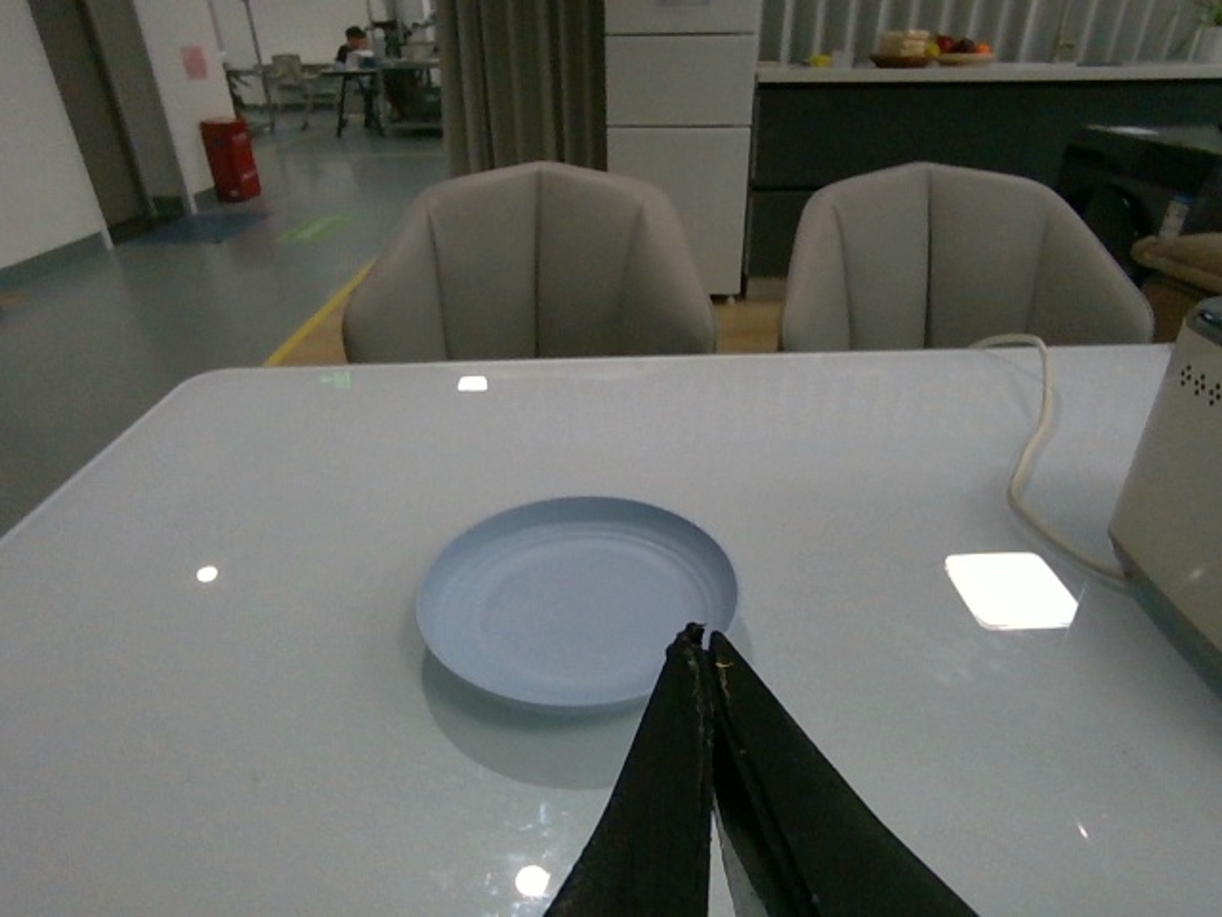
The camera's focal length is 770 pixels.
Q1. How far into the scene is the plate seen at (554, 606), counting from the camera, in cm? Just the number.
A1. 48.5

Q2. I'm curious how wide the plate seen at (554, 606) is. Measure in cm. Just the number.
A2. 19.3

